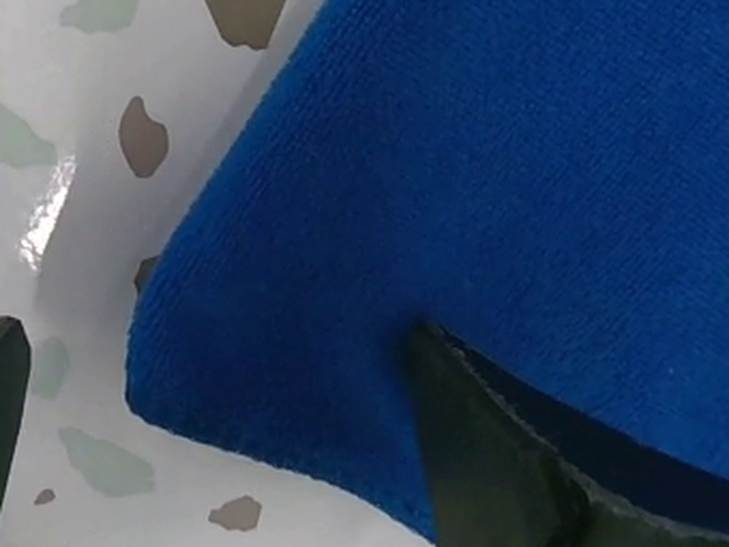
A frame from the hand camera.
Tell me whether the jaws would still fall short of the blue cloth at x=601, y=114 once pushed 4 cm along their axis.
1: Yes 2: No

2

If I wanted my jaws lined up with the blue cloth, how far would I slide sideways?
1: left 6.5 cm 2: right 6.5 cm

2

